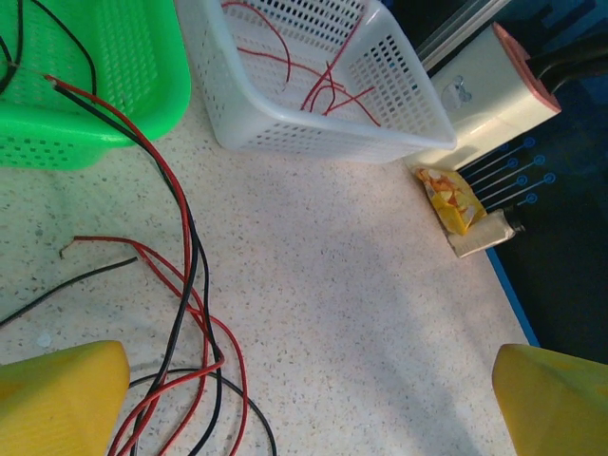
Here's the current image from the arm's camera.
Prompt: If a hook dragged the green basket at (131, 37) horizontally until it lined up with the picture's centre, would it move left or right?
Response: Right.

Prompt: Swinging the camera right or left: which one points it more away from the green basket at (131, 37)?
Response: Right.

